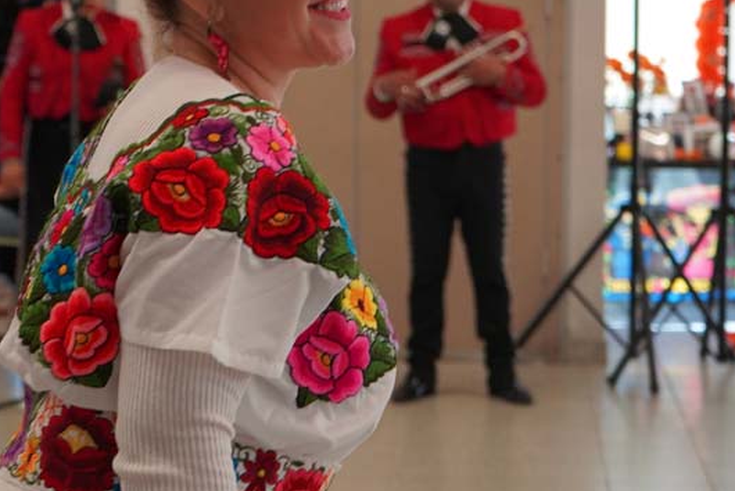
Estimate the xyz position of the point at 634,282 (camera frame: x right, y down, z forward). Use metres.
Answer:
(0.97, 0.13, 7.23)

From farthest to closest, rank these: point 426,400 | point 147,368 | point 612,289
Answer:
point 612,289 → point 426,400 → point 147,368

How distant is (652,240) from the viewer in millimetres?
8936

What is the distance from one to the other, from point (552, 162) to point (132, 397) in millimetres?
6330

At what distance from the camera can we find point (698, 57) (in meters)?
9.26

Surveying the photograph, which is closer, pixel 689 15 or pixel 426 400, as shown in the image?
pixel 426 400

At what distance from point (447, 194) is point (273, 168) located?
542 cm

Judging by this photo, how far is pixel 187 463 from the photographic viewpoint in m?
1.36

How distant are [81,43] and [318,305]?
5.24 metres

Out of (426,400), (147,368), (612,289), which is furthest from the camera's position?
(612,289)

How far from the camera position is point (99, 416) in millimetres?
1462

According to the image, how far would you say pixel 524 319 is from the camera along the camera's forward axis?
7.67 metres

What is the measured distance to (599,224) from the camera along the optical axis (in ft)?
25.2

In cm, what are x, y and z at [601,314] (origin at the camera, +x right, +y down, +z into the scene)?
(89, 26, 757)

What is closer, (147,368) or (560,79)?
(147,368)

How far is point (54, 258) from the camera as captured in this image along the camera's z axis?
147 cm

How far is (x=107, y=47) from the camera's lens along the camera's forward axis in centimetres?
700

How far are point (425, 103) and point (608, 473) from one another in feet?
5.16

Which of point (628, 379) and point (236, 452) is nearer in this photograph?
point (236, 452)

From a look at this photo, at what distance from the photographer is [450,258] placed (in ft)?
23.5

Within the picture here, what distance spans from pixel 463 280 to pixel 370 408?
612cm

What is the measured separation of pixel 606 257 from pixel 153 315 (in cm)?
694

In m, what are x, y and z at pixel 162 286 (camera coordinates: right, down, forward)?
(-0.14, 0.03, 1.36)
